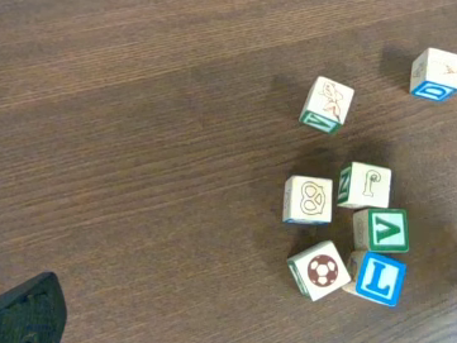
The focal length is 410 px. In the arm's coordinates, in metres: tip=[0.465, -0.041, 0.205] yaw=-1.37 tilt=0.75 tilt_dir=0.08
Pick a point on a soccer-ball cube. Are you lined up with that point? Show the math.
Soccer-ball cube: at (319, 270)
Spot straight below the gripper: (231, 278)
Offset right in the image ~ 0.057 m
Offset up in the image ~ 0.006 m
Image right, in the arm's axes = (cos(yaw), sin(yaw)) = (cos(-1.37), sin(-1.37)) = (0.199, -0.980)
Image up, in the arm's axes = (-sin(yaw), cos(yaw)) = (0.980, 0.199)
Move = offset right * image right + offset up * image up = 0.057 * (0.199, -0.980) + 0.006 * (0.980, 0.199) = (0.017, -0.055) m
Target = tip + move = (0.465, -0.041) + (0.017, -0.055) = (0.482, -0.096) m
Distance to move = sqrt(0.017**2 + (-0.055)**2) = 0.058 m
Lined up (within 0.02 m)? 0.058 >= 0.02, so no
